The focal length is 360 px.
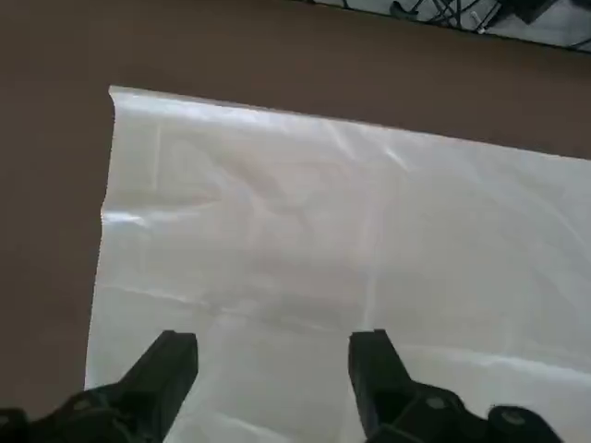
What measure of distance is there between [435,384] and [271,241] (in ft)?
1.279

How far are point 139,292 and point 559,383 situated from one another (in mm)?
764

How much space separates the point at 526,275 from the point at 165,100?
2.268 feet

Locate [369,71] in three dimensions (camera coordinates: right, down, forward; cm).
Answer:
(12.0, -25.9, 59.8)

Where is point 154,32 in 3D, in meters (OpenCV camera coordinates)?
(-0.239, -0.320, 0.588)

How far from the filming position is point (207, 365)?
2.039 ft

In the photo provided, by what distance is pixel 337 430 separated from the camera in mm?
636

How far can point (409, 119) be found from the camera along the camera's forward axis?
0.603 meters

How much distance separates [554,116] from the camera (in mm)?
607

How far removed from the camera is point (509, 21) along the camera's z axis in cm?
59.3

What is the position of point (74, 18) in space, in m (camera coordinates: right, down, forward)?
(-0.370, -0.341, 0.585)

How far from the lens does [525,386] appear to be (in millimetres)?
640

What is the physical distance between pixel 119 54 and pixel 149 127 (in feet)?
0.426

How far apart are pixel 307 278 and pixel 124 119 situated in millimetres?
407

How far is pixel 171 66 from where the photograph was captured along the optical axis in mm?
591

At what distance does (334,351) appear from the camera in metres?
0.626

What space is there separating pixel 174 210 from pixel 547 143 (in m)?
0.649

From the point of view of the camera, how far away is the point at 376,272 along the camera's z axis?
61.8 cm
